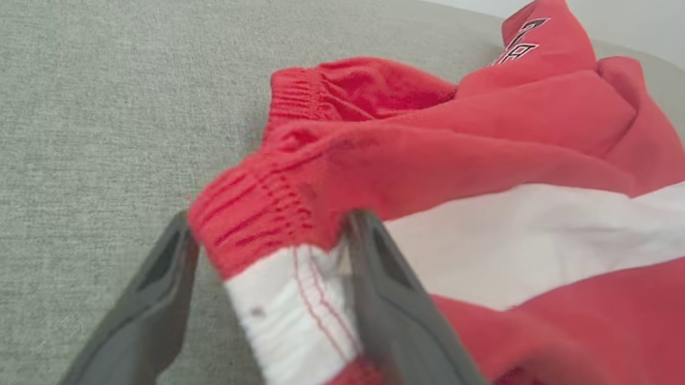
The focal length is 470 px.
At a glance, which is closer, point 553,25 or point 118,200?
point 118,200

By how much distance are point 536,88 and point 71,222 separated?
0.661 ft

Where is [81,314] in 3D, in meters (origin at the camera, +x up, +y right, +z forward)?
(-0.034, -0.073, 0.121)

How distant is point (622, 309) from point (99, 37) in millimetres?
248

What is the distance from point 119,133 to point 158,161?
0.065ft

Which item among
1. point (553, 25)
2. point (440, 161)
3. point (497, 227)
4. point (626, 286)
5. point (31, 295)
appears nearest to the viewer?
point (31, 295)

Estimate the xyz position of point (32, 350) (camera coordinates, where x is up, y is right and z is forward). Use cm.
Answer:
(-4.2, -8.1, 11.0)

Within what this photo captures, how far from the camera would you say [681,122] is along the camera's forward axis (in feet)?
1.402

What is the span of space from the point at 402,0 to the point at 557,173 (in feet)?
0.919

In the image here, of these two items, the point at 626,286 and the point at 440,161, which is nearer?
the point at 440,161

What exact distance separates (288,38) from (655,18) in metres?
0.766

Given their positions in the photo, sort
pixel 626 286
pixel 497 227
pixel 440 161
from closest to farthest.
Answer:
1. pixel 440 161
2. pixel 497 227
3. pixel 626 286

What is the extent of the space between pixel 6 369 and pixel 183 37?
0.177m

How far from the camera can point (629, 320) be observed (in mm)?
191

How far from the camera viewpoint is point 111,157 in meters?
0.160

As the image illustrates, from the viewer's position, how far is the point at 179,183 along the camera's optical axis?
0.164 metres

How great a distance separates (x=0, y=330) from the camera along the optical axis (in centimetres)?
11.0

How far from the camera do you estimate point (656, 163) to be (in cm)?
23.2

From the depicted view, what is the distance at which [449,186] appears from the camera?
15.6 cm

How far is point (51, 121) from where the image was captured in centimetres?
16.0

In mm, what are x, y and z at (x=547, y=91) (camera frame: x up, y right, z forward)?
(45, 91, 229)

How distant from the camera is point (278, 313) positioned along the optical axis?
87 millimetres
